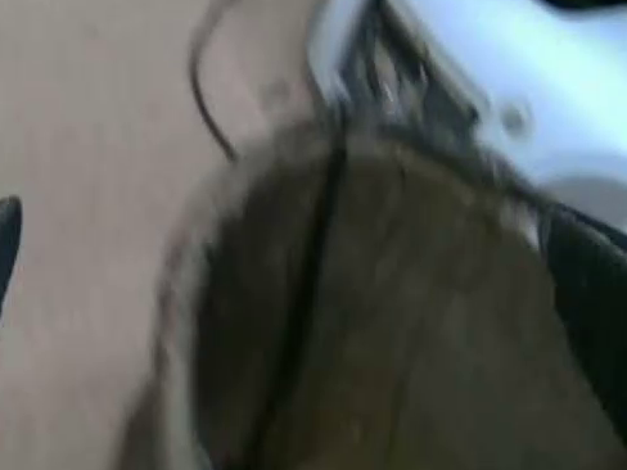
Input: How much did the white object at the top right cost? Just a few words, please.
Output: Can't tell from the photo.
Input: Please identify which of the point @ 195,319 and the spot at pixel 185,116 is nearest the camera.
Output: The point @ 195,319 is nearer the lens.
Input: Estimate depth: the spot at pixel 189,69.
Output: Approximately 69.8 centimeters.
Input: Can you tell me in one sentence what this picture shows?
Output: A blurry close-up of a brownish, open hollow item with a pale rounded edge and a dark cord running across it, next to a white object on a pinkish-beige surface, with dark gripper tips at the sides.
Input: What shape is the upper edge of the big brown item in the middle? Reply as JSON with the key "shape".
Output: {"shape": "curved"}
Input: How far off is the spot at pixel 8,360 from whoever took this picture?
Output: Its depth is about 42.2 centimeters.
